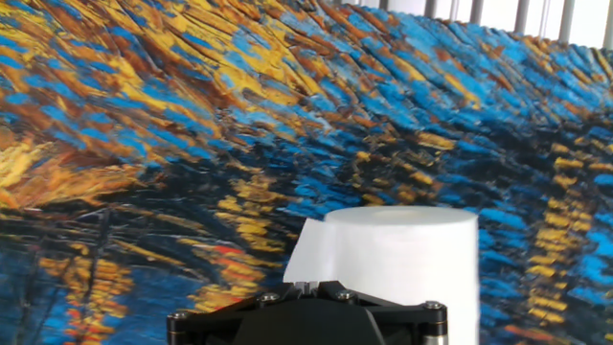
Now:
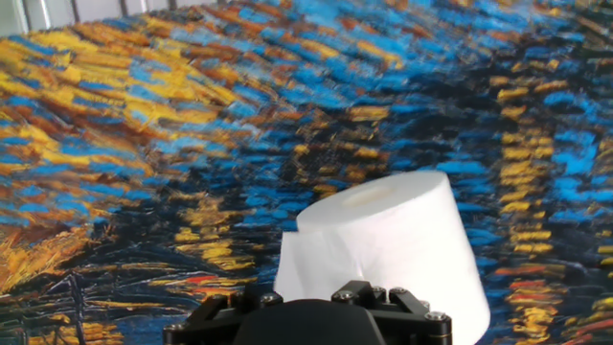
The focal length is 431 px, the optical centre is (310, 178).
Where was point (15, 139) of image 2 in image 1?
[103, 66]
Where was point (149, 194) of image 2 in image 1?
[210, 155]
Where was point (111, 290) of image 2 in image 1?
[139, 236]
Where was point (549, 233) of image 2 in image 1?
[564, 306]
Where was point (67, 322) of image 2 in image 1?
[84, 254]
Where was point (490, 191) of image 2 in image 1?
[524, 248]
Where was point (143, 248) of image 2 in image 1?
[184, 204]
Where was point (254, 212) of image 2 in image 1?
[299, 201]
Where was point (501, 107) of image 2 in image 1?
[555, 173]
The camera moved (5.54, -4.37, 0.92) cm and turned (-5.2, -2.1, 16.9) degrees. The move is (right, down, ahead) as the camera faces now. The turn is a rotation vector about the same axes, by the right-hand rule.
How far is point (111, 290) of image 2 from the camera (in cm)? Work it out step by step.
Same point in image 1: (139, 236)
Lens distortion: small
Corrected for the turn = (139, 236) rotated by (5.2, 2.1, -16.9) degrees = (177, 240)
Disparity in x = 177 - 111 = 66 px
Pixels from centre = 177 - 310 = -133 px
Depth = (focal length * move right - pixels from centre * move ahead) / disparity = (431 * 5.54 - (-133) * 0.92) / 66 = (2387.74 - (-122.36)) / 66 = 2510.1 / 66 = 38.0 cm
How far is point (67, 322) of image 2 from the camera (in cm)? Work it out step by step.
Same point in image 1: (84, 254)
Lens distortion: small
Corrected for the turn = (84, 254) rotated by (5.2, 2.1, -16.9) degrees = (132, 271)
Disparity in x = 132 - 67 = 65 px
Pixels from centre = 132 - 310 = -178 px
Depth = (focal length * move right - pixels from centre * move ahead) / disparity = (431 * 5.54 - (-178) * 0.92) / 65 = (2387.74 - (-163.76)) / 65 = 2551.5 / 65 = 39.3 cm
